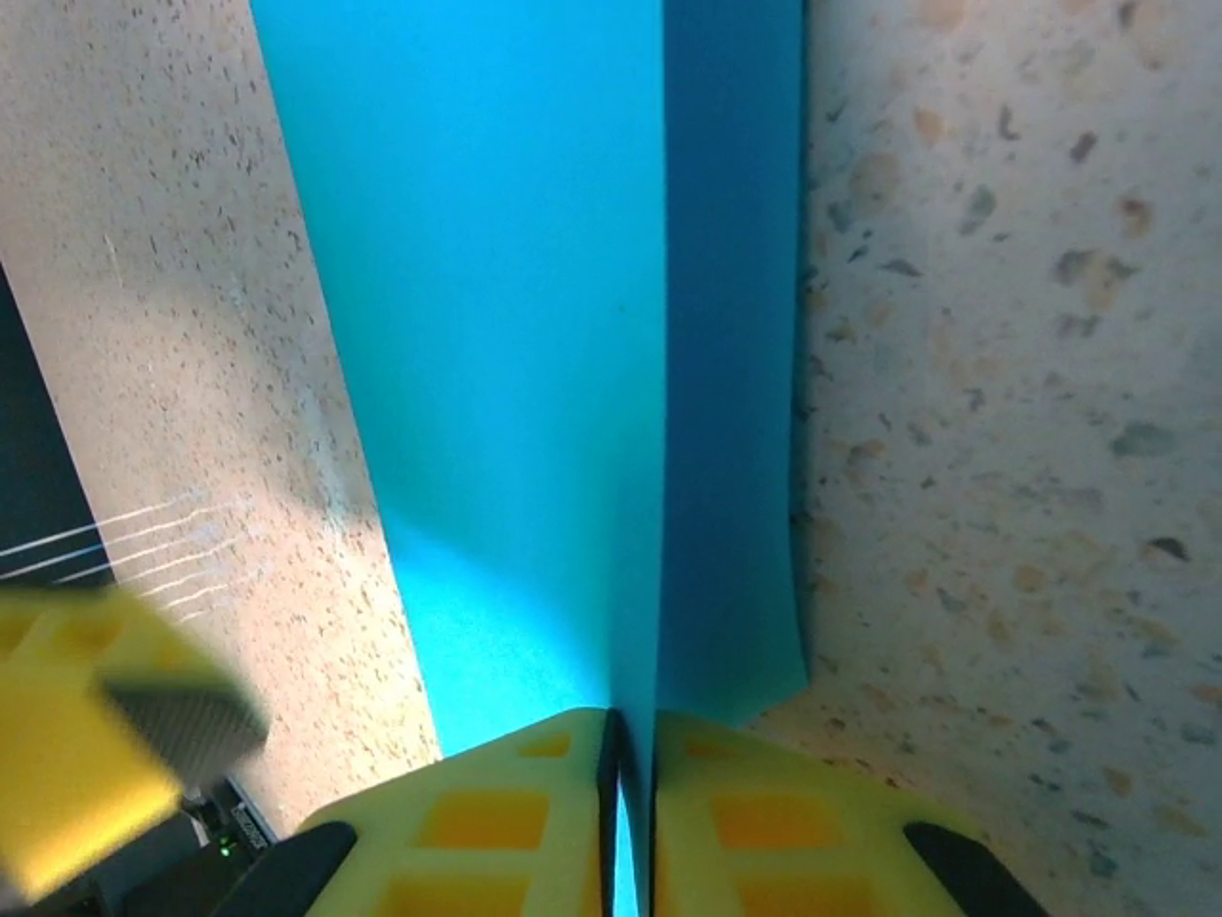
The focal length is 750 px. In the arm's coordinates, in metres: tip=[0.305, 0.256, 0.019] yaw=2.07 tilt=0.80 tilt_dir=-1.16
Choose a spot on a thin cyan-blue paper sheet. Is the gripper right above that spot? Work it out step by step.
Thin cyan-blue paper sheet: at (548, 186)
Spot straight below the gripper: (688, 698)
Offset right in the picture: about -0.016 m
Offset up in the picture: about 0.065 m
Picture right, in the arm's axes = (cos(yaw), sin(yaw)) = (cos(2.07), sin(2.07)) = (-0.479, 0.878)
Picture up, in the arm's axes = (-sin(yaw), cos(yaw)) = (-0.878, -0.479)
Move = offset right * picture right + offset up * picture up = -0.016 * (-0.479, 0.878) + 0.065 * (-0.878, -0.479) = (-0.049, -0.045) m
Goal = tip + move = (0.305, 0.256) + (-0.049, -0.045) = (0.256, 0.211) m
Distance to move = sqrt((-0.049)^2 + (-0.045)^2) = 0.067 m
Lined up (within 0.02 m)? 0.067 >= 0.02, so no
